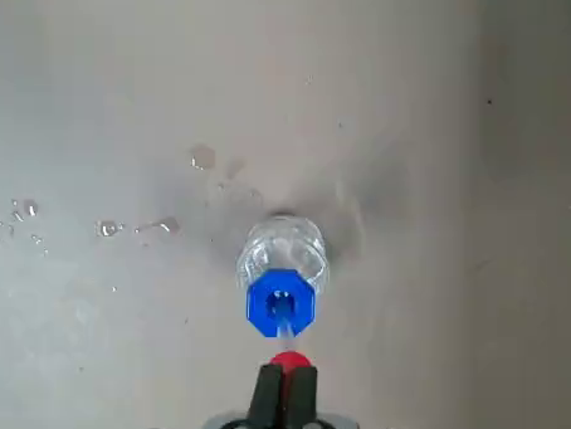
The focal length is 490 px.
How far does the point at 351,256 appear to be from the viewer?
1.142ft

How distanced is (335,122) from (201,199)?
10.6 centimetres

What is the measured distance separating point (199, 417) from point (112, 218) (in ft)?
0.542

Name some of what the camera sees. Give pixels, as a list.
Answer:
- blue-collared glass bottle (284, 250)

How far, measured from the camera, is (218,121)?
0.334 m

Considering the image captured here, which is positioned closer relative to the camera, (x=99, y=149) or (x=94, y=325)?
(x=99, y=149)

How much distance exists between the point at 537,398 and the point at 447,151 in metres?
0.208

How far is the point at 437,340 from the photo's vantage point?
1.174ft

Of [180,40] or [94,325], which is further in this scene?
[94,325]

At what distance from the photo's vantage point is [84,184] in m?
0.346

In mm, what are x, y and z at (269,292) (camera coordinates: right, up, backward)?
(-8, -39, -245)

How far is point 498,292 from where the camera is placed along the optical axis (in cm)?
34.9

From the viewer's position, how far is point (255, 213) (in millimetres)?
345

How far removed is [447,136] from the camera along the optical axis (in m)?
0.329

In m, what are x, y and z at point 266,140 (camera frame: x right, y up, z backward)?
(-0.013, 0.051, -0.335)

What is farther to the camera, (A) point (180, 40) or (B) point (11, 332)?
(B) point (11, 332)

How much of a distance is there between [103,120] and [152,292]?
0.411 feet

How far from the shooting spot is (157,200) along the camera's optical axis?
346 mm
